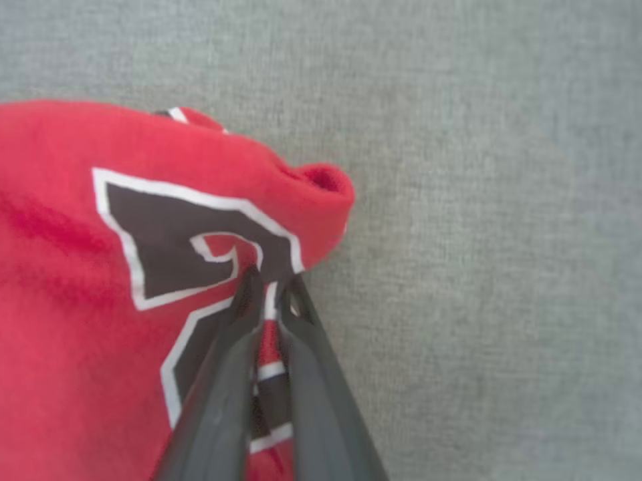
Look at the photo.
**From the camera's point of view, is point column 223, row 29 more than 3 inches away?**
yes

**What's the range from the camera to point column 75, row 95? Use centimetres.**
11

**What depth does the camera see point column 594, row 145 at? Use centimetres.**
11

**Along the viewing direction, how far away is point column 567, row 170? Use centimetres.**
11

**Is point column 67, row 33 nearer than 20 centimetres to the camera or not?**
yes

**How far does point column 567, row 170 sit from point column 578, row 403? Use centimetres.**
7

